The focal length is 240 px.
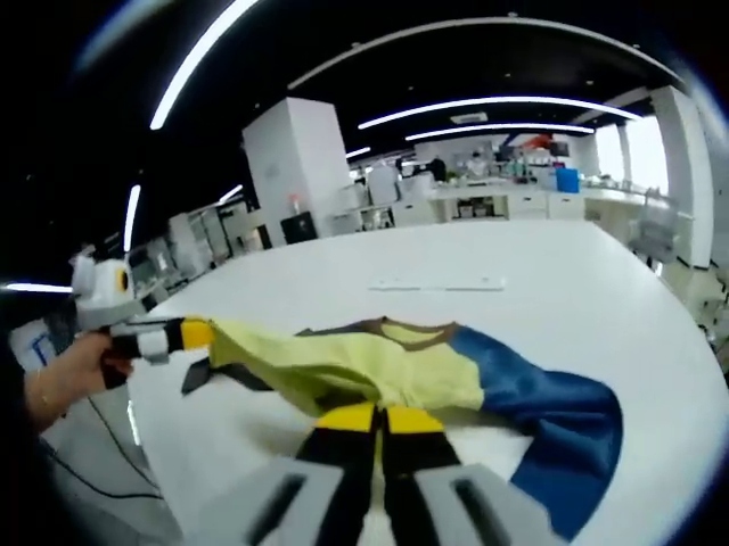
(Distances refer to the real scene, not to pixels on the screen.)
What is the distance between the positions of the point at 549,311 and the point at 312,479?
1.331 feet

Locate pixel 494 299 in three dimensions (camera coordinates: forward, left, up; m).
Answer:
(0.392, -0.215, -0.009)

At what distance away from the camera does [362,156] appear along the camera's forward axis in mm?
6151

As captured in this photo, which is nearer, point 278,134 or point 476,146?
point 278,134

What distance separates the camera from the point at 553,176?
1.80m

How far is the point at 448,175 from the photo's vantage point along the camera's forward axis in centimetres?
475.9

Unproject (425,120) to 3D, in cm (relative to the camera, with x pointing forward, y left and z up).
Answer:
(489.9, -130.5, 455.4)

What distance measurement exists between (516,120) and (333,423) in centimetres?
726.5

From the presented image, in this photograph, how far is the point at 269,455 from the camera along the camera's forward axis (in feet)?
0.69

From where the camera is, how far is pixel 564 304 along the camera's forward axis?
1.048 ft

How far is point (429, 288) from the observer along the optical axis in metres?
0.49

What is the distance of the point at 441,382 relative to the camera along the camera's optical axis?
24.7 cm

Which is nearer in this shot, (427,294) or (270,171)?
(427,294)

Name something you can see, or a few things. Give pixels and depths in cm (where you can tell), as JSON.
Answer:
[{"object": "blue sleeve", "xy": [558, 427], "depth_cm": 14.0}, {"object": "yellow-green cloth", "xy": [365, 370]}]

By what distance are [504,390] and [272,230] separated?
3.45m

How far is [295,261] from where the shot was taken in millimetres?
1014

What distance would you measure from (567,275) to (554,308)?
0.15 m

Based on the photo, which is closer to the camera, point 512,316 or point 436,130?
point 512,316
